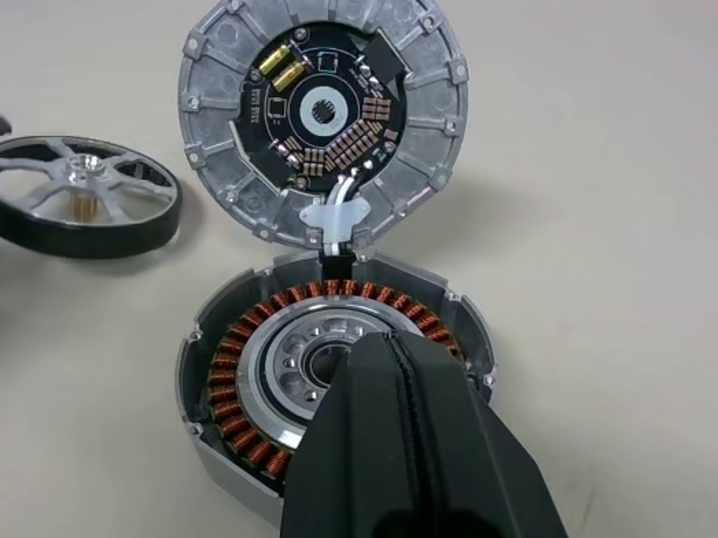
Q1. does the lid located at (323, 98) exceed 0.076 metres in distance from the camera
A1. yes

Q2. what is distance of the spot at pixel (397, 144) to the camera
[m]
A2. 0.187 metres

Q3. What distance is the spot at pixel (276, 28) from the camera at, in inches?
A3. 6.6 inches

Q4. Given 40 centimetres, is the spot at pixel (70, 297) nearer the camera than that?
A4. yes

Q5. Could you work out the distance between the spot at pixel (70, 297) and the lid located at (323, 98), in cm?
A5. 13.2 centimetres

